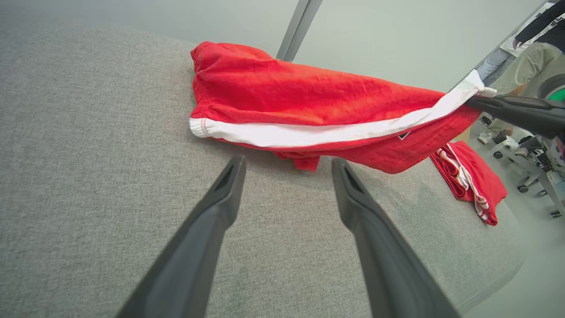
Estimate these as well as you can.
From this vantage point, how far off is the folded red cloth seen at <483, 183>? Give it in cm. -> It's about 39.9 cm away.
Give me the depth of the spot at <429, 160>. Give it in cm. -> I'd say 40.7 cm.
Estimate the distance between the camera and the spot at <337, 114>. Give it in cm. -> Its depth is about 22.2 cm.
